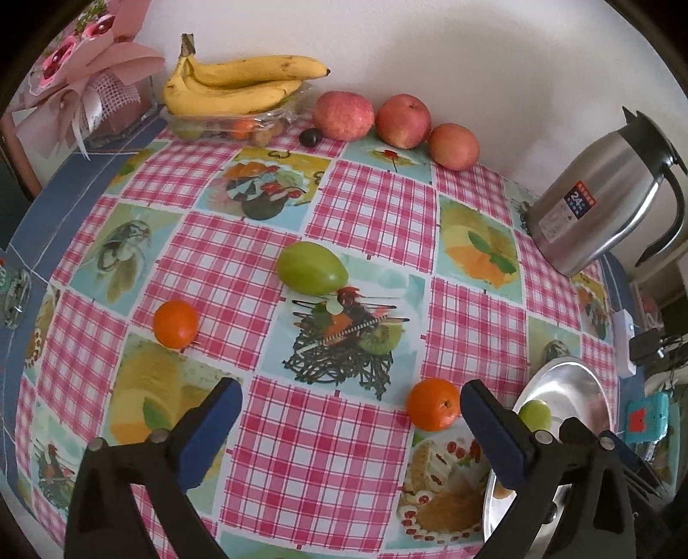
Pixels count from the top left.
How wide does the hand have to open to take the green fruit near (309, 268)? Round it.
approximately 2 in
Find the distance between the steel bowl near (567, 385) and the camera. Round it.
approximately 8 in
